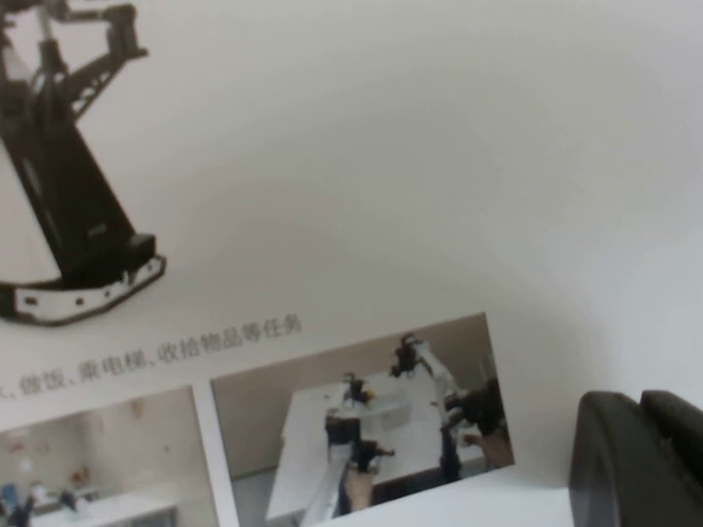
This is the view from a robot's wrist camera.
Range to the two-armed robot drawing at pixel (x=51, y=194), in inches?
4.6 in

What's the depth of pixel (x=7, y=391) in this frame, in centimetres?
11.0 cm

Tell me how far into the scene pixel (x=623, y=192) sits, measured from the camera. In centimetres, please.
13.6 cm

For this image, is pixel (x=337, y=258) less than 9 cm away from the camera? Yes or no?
no

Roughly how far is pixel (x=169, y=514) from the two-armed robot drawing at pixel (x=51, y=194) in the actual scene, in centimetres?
5.3 cm

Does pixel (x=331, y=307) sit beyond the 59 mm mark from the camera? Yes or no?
yes

